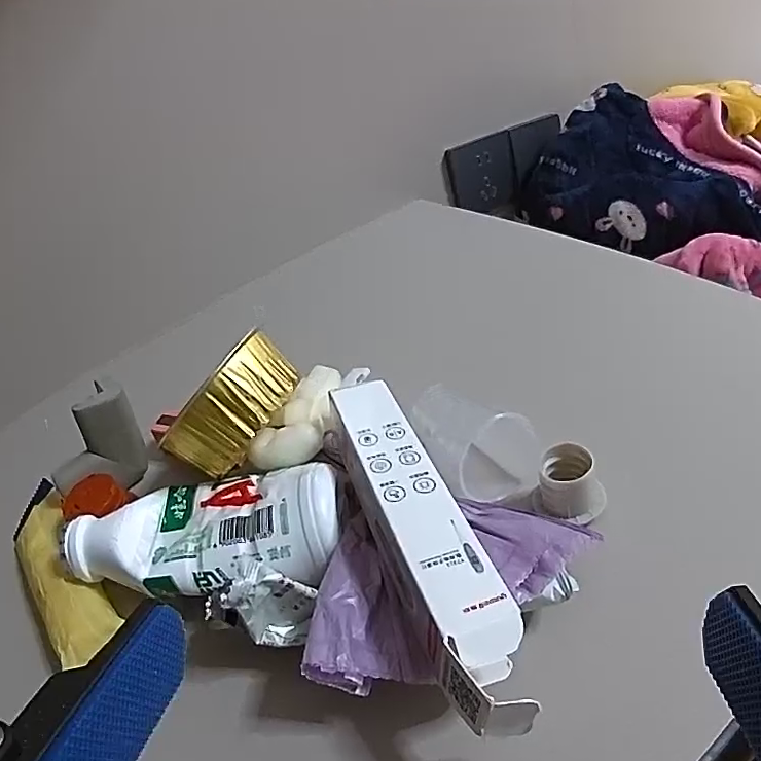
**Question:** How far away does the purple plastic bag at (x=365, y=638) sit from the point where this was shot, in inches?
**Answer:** 8.2

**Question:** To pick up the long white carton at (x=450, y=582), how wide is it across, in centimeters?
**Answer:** 3.1

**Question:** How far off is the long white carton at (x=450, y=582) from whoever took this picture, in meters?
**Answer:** 0.197

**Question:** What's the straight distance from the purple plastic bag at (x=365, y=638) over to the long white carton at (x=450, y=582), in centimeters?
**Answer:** 3.8

